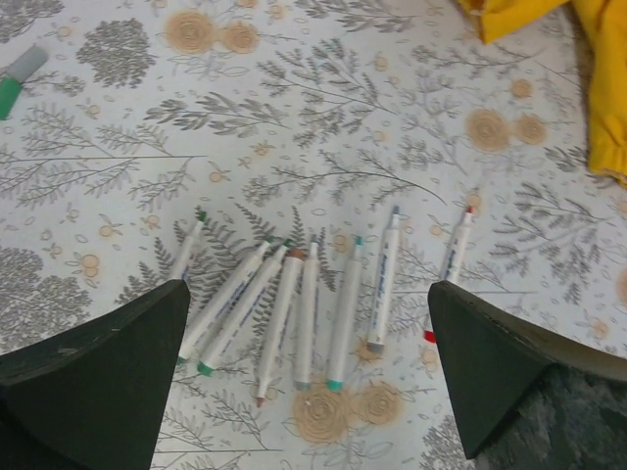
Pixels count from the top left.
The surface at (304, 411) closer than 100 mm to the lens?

no

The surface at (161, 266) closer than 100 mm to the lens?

no

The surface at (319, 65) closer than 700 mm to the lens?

yes

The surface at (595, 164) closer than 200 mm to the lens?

no

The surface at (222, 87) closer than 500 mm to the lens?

yes

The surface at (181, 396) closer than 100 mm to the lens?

no

